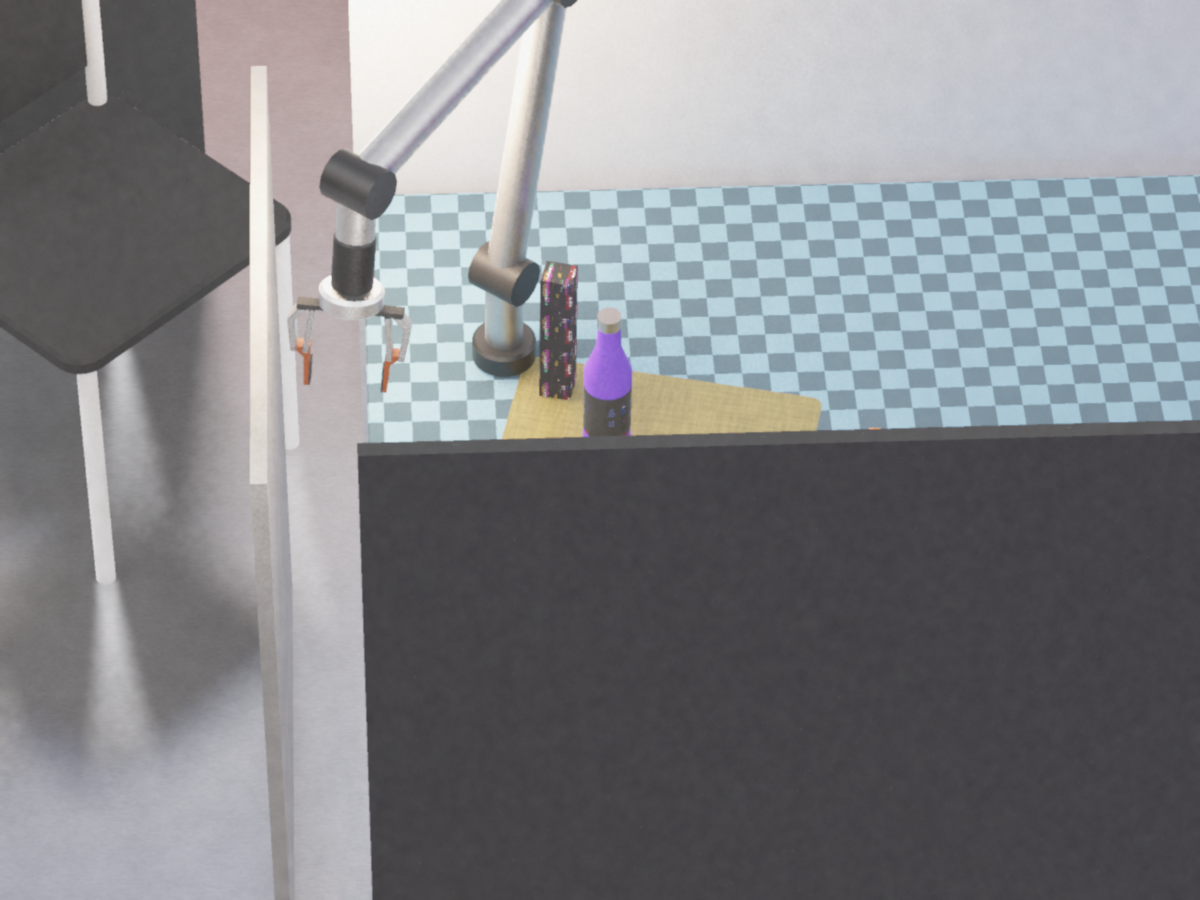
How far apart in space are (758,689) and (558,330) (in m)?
0.65

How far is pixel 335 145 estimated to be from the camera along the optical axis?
7.14 meters

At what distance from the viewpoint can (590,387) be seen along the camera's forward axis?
5.48 meters

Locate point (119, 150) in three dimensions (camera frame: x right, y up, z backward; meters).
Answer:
(-0.702, 0.438, -6.435)

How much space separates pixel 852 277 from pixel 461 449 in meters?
1.13

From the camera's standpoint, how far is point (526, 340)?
5.67m

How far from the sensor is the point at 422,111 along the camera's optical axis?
5.23 m

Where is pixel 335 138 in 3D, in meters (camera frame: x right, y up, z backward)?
(-0.430, 0.506, -7.152)

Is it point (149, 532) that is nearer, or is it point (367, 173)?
point (367, 173)

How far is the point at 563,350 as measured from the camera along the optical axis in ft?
18.30

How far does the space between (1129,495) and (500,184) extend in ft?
3.28

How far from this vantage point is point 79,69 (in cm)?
644.1

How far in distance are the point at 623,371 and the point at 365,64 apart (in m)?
0.61

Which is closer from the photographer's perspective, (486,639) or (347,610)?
(486,639)

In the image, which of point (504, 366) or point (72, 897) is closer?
point (504, 366)

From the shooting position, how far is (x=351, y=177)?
203.88 inches

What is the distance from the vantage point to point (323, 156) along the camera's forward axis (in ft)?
23.36

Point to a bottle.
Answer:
(607, 381)
